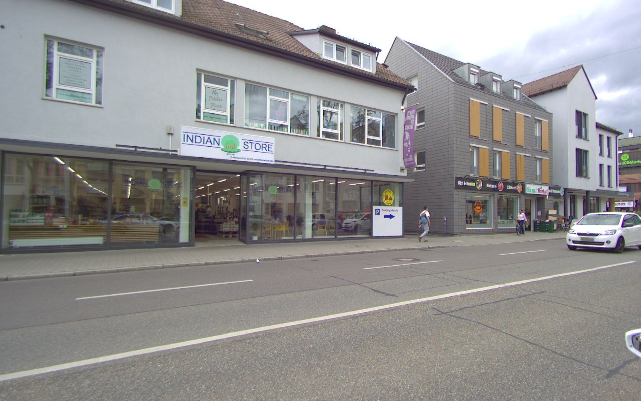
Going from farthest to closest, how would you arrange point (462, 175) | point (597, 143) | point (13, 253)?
point (597, 143) > point (462, 175) > point (13, 253)

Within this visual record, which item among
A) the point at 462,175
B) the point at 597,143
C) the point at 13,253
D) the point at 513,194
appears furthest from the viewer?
the point at 597,143

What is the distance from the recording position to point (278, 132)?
14.3m

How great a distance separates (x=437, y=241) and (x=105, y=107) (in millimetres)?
14163

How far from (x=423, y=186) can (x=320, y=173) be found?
30.0 feet

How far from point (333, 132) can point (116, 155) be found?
30.7ft

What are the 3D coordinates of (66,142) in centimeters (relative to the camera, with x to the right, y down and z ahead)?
(-810, -182, 1038)

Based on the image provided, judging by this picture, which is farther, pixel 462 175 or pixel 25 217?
pixel 462 175

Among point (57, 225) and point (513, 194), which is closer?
point (57, 225)

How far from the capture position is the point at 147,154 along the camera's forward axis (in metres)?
10.7

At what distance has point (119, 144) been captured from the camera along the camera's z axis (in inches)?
416

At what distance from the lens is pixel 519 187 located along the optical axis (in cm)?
2339

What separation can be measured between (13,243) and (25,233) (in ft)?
2.00

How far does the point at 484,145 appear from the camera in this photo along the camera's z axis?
70.7ft

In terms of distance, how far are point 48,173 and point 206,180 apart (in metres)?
7.55

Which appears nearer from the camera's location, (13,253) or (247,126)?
(13,253)

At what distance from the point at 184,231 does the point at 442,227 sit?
14588 mm

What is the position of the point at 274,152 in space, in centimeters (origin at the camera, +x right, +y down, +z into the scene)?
(-210, -207, 1419)

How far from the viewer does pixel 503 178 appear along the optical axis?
22.6 metres

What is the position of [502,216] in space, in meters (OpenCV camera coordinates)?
(13.23, 0.97, 24.23)

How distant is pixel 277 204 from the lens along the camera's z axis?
25058 mm

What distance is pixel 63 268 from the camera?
791 cm

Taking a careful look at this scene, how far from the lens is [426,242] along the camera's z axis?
14.4 m
